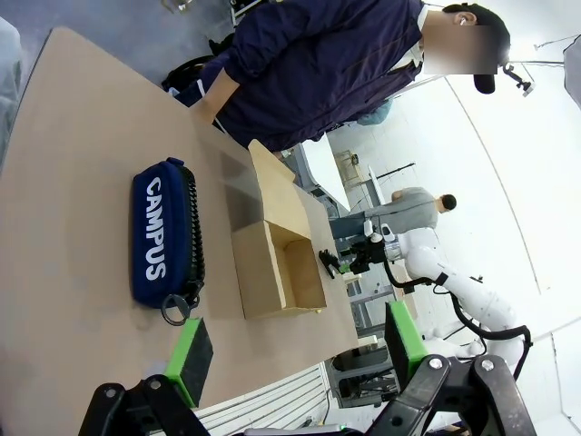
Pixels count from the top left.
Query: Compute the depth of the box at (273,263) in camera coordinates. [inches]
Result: about 25 inches
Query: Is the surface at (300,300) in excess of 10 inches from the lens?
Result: yes
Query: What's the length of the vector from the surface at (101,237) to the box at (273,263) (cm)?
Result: about 33 centimetres
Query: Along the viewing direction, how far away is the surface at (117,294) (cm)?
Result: about 38 centimetres
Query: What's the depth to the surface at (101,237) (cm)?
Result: about 39 centimetres
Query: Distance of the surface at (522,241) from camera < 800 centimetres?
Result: yes
